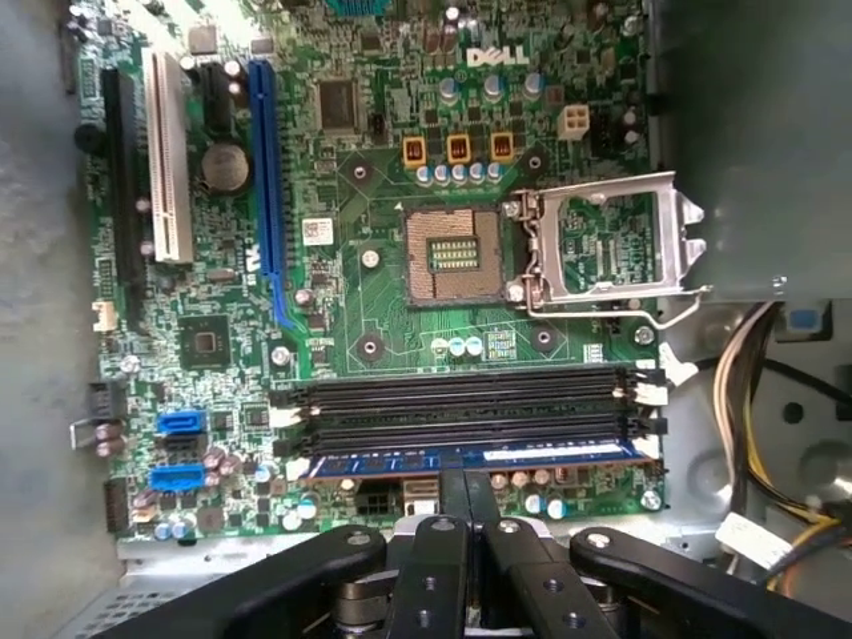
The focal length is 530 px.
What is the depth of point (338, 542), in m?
0.106
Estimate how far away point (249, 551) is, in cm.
24.0
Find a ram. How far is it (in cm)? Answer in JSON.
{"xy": [401, 461], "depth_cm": 21.4}
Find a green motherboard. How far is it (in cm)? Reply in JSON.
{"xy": [348, 280], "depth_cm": 22.8}
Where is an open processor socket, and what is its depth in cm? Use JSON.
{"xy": [453, 254], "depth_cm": 22.6}
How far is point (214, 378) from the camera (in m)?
0.230
